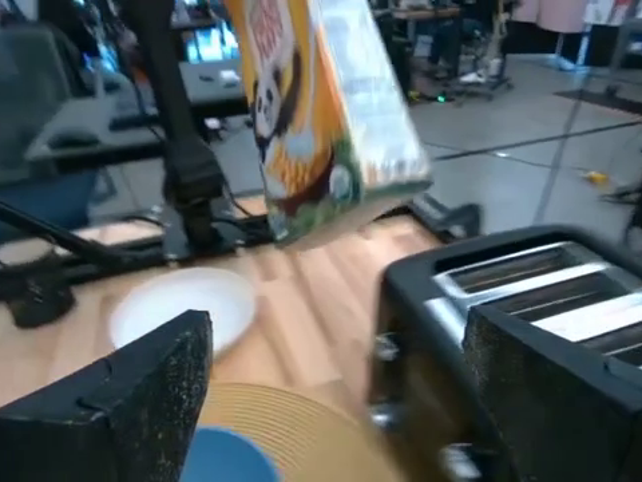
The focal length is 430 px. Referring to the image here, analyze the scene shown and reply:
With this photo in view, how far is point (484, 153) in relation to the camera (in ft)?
10.937

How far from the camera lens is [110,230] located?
77.9cm

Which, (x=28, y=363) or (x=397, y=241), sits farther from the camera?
(x=397, y=241)

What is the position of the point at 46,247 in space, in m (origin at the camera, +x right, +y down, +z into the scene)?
(-0.418, 0.009, 0.634)

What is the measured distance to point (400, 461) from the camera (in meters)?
0.384

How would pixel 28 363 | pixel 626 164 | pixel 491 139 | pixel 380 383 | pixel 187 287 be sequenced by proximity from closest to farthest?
pixel 380 383 → pixel 28 363 → pixel 187 287 → pixel 626 164 → pixel 491 139

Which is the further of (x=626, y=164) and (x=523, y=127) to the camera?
(x=523, y=127)

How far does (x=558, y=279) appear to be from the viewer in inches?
14.62

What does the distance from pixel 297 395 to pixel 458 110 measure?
4.366 m

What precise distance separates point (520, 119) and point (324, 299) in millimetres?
4028

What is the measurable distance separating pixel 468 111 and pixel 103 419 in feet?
15.253

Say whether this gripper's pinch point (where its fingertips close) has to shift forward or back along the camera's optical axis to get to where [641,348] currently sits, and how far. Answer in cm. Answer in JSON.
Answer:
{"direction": "forward", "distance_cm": 19.8}

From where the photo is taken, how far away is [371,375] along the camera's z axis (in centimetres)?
42.3

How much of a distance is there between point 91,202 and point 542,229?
162.5cm

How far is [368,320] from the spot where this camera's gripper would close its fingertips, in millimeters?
465

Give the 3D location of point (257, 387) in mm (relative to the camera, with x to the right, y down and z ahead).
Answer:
(-70, 161, 471)

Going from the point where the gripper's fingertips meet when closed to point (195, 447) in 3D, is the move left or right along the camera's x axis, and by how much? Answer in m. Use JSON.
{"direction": "left", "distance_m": 0.109}

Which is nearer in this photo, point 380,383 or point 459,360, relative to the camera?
point 459,360

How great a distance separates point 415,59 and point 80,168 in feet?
16.062

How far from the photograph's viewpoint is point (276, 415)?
441 millimetres

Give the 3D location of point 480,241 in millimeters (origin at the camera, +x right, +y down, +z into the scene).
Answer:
(148, 1, 407)

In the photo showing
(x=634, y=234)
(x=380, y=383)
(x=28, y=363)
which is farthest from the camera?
(x=634, y=234)

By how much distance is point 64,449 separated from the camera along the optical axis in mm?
48

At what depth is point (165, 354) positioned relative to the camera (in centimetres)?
7.5

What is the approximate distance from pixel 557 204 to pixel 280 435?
2.622 metres

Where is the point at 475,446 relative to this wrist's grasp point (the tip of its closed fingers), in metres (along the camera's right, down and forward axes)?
(0.090, 0.108, 0.160)

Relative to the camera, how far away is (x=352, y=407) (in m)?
0.450
